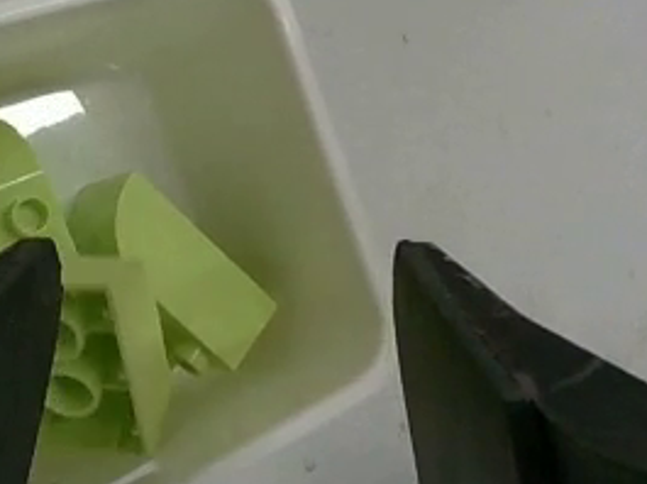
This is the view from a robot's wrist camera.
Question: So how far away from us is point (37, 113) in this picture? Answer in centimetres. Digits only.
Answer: 23

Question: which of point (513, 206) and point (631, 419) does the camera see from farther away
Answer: point (513, 206)

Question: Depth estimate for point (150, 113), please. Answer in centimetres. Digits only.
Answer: 24

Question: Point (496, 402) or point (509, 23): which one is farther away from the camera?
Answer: point (509, 23)

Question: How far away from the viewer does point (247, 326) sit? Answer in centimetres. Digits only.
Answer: 22

